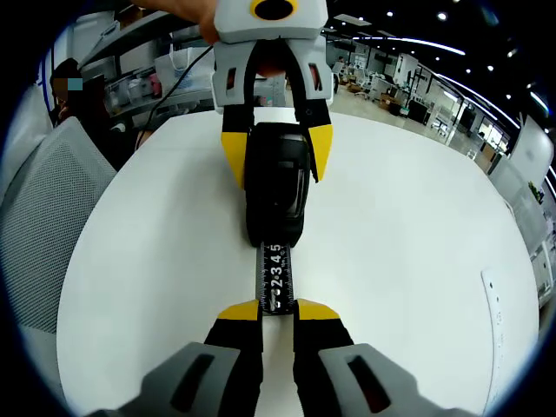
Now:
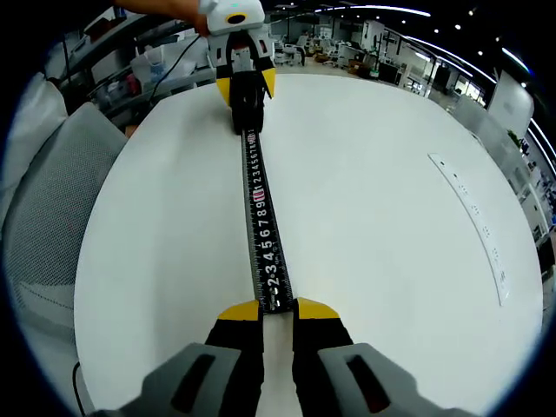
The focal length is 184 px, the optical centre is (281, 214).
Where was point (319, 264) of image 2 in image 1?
out of view
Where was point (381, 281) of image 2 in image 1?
out of view
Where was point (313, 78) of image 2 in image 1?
[361, 126]
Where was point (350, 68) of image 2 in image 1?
[381, 102]
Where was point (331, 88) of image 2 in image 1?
[384, 147]
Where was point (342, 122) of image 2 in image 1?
[405, 229]
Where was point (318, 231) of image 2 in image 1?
out of view
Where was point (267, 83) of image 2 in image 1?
[315, 162]
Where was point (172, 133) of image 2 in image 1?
[159, 197]
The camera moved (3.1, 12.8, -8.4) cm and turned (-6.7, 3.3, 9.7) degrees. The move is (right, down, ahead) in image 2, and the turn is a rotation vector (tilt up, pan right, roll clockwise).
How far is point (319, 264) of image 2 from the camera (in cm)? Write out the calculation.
Same point in image 1: out of view, so can't triangulate
Depth ≈ 14.3 cm
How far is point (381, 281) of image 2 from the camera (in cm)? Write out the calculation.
Same point in image 1: out of view, so can't triangulate
Depth ≈ 13.3 cm
